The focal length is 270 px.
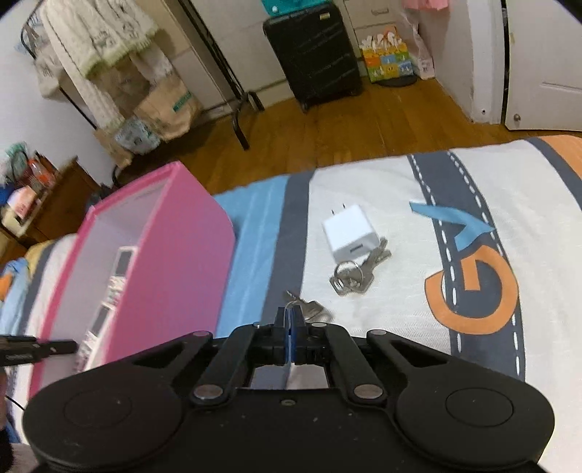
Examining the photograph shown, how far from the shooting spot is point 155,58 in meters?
1.081

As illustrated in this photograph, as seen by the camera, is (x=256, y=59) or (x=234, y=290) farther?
(x=256, y=59)

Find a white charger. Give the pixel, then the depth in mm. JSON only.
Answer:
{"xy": [349, 233], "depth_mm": 224}

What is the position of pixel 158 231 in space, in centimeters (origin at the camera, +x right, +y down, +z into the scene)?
(-10.3, -1.7, 19.6)

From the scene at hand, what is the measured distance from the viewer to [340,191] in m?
0.283

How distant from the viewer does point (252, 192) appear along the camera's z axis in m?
0.355

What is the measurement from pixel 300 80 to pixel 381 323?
1281 mm

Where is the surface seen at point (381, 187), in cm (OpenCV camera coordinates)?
(9.6, -6.7, 26.3)

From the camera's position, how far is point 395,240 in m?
0.221

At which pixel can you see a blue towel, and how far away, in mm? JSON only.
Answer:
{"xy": [251, 225], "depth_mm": 309}

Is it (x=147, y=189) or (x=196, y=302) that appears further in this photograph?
(x=147, y=189)

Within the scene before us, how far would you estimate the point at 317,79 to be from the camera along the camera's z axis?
3.652 feet

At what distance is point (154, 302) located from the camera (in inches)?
7.17

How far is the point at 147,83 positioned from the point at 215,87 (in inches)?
16.63

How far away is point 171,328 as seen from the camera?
7.58 inches

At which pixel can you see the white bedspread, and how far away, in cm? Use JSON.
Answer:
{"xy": [363, 181], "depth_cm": 28.0}

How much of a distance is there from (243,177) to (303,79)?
574mm

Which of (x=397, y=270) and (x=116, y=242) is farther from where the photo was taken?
(x=116, y=242)

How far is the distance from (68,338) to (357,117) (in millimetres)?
1242

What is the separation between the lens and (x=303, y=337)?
3.94 inches
